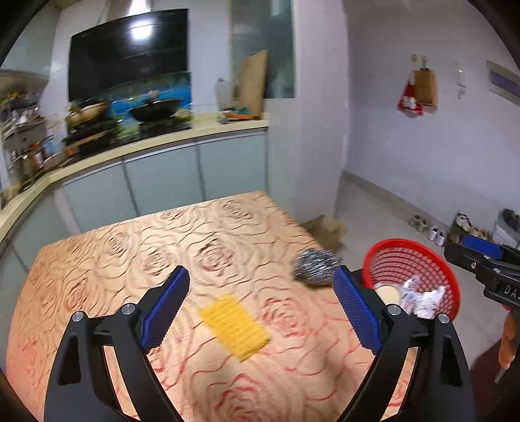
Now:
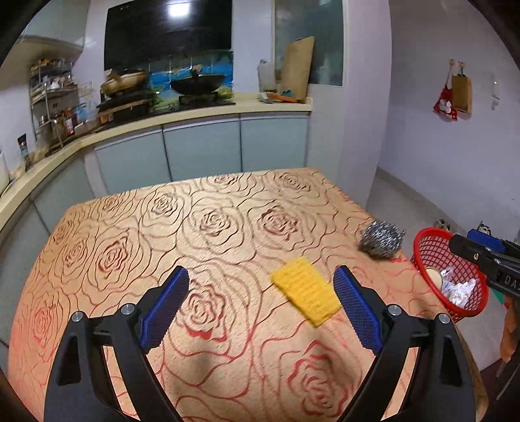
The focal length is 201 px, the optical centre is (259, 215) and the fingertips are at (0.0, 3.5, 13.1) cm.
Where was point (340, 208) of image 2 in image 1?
[281, 234]
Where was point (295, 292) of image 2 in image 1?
[220, 329]
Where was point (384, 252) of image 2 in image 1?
[319, 281]
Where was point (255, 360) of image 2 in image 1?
[187, 389]
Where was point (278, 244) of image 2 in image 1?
[210, 281]
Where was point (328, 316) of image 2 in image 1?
[253, 350]
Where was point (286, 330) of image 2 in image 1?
[213, 364]
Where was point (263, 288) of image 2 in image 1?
[194, 324]
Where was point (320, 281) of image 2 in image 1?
[247, 317]
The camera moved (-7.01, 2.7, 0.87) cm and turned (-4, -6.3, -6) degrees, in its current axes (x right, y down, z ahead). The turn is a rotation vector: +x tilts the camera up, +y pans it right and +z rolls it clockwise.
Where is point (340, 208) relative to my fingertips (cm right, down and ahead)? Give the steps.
Same point in image 1: (281, 234)
Lens distortion: too large to triangulate
Estimated depth: about 33.5 cm
Right of the camera: about 14.3 cm
Down from the camera: about -1.3 cm
Offset = (right, down, depth) - fingertips = (14.3, -1.3, 33.5) - (0.0, 3.5, 13.1) = (14.3, -4.8, 20.4) cm
Would the fingertips close on that exact spot? no
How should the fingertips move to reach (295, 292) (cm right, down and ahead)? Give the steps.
Same point in image 1: (220, 329)
Lens distortion: too large to triangulate
Estimated depth: about 19.1 cm
Right of the camera: about 3.6 cm
Down from the camera: about 7.8 cm
Offset = (right, down, depth) - fingertips = (3.6, 7.8, 19.1) - (0.0, 3.5, 13.1) = (3.6, 4.3, 6.0) cm
Would the fingertips close on that exact spot? no
